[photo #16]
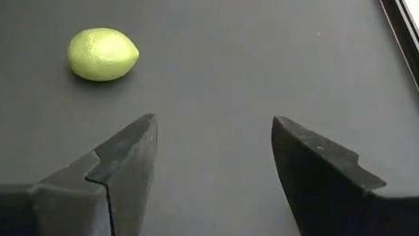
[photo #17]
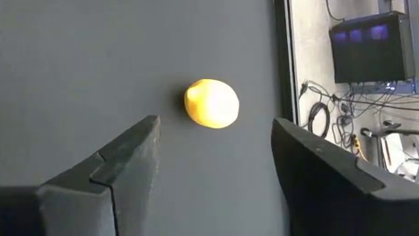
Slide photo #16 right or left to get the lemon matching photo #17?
right
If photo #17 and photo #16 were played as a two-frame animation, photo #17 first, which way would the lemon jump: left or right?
left
